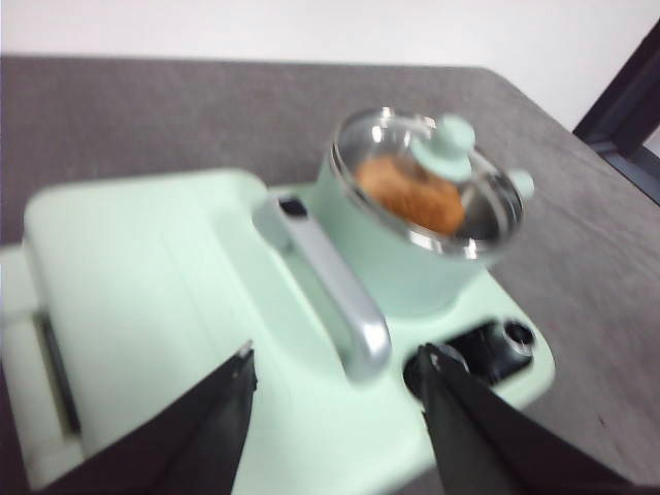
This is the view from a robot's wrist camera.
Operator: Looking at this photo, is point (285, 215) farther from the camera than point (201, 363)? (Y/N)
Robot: Y
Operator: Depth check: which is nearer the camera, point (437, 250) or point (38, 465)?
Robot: point (38, 465)
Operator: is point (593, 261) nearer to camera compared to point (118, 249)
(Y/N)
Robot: N
